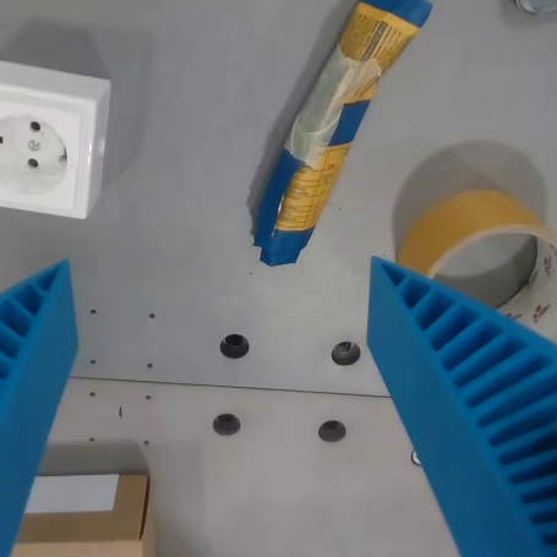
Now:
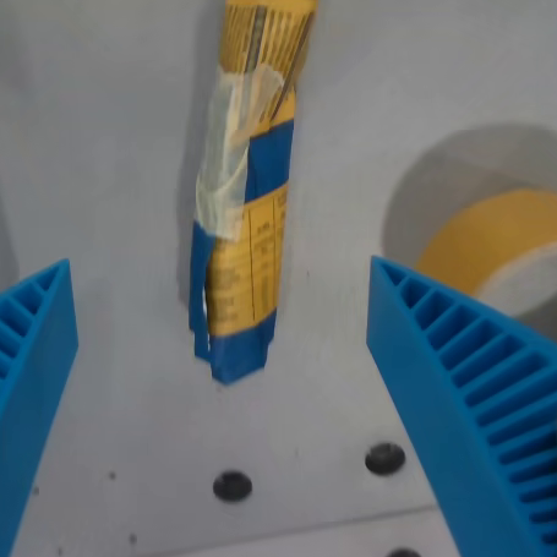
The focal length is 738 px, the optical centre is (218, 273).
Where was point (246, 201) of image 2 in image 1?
[329, 144]
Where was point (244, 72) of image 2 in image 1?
[360, 60]
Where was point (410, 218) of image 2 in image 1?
[419, 189]
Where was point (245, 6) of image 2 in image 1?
[372, 18]
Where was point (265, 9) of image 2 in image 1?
[386, 24]
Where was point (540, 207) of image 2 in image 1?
[505, 204]
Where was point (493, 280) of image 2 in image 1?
[467, 240]
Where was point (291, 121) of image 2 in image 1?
[368, 102]
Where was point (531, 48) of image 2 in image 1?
[531, 99]
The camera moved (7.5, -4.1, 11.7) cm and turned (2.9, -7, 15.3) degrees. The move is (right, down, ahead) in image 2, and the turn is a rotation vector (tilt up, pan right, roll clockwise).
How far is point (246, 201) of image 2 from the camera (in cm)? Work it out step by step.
Match in image 1: (329, 144)
Lens distortion: small
Without the rotation = (329, 144) rotated by (-2.9, 7, -15.3) degrees = (387, 142)
Parallax in x = 387 − 246 = 141 px
Pixels from centre = 387 − 218 = 169 px
Depth = (focal length × move right − pixels from centre × move ahead) ÷ parallax = (738 × 7.5 − 169 × 11.7) ÷ 141 = (5535 − 1977.3) ÷ 141 = 3557.7 ÷ 141 = 25.2 cm
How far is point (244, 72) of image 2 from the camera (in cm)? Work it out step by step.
Match in image 1: (360, 60)
Lens distortion: small
Without the rotation = (360, 60) rotated by (-2.9, 7, -15.3) degrees = (394, 52)
Parallax in x = 394 − 244 = 150 px
Pixels from centre = 394 − 218 = 176 px
Depth = (focal length × move right − pixels from centre × move ahead) ÷ parallax = (738 × 7.5 − 176 × 11.7) ÷ 150 = (5535 − 2059.2) ÷ 150 = 3475.8 ÷ 150 = 23.2 cm
